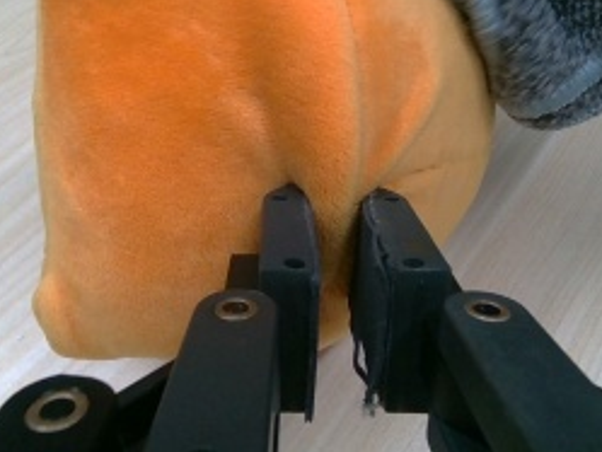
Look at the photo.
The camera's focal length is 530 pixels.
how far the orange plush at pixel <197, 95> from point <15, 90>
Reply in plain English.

Between the orange plush at pixel <197, 95> and point <15, 90>, the distance is 17.8 cm.

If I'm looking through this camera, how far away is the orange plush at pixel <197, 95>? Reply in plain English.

From the lens, the orange plush at pixel <197, 95> is about 11.2 cm away.

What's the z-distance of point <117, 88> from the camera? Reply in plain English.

As far as I can tell, point <117, 88> is 11.2 cm from the camera.

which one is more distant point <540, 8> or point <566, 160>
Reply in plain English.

When point <540, 8> and point <566, 160> are compared by camera distance, the farther is point <566, 160>.

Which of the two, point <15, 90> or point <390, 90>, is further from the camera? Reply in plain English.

When point <15, 90> and point <390, 90> are compared by camera distance, the farther is point <15, 90>.

